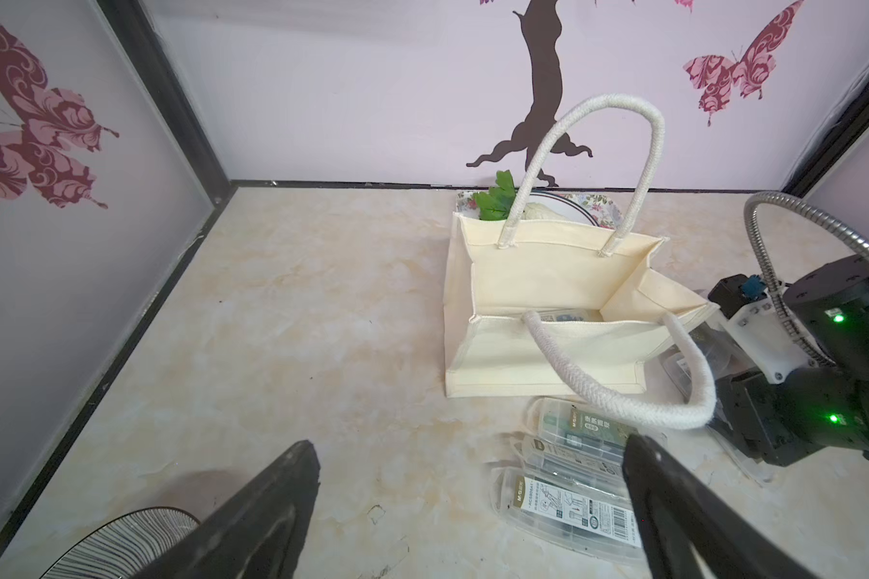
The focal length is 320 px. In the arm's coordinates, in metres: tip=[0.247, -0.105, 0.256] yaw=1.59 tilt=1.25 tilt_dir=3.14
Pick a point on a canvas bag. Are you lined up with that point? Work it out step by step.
Canvas bag: pixel (523, 266)
Where the gripper would land, going straight down: (447, 563)
Offset right in the image ~ 0.076 m
Offset up in the image ~ 0.245 m
Image right, in the arm's axes = (cos(yaw), sin(yaw)) = (cos(1.59), sin(1.59)) = (-0.019, 1.000)
Image up, in the arm's axes = (-sin(yaw), cos(yaw)) = (-1.000, -0.019)
Move = offset right * image right + offset up * image up = 0.076 * (-0.019, 1.000) + 0.245 * (-1.000, -0.019) = (-0.246, 0.071) m
Target = tip + move = (0.247, -0.105) + (-0.246, 0.071) = (0.001, -0.034) m
Distance to move = sqrt((-0.246)**2 + 0.071**2) = 0.256 m
Lined up (within 0.02 m)? 0.256 >= 0.02, so no
